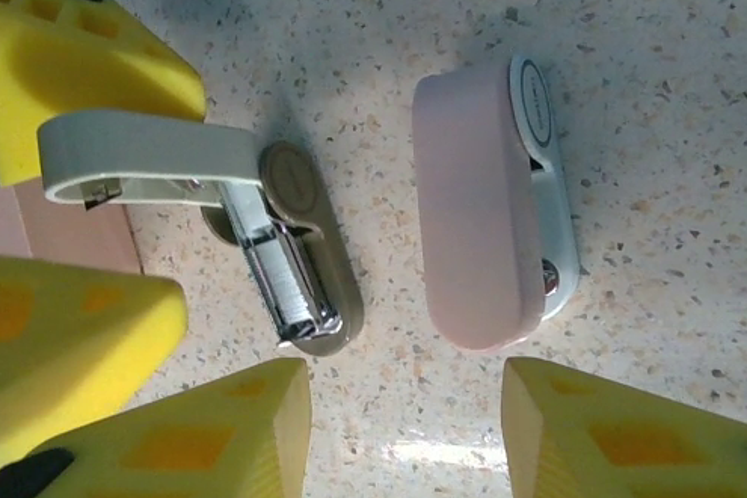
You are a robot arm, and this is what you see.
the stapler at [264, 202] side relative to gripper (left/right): left
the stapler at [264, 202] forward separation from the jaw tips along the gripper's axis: 3 in
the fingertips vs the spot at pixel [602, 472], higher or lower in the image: higher
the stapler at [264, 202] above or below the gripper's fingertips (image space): above
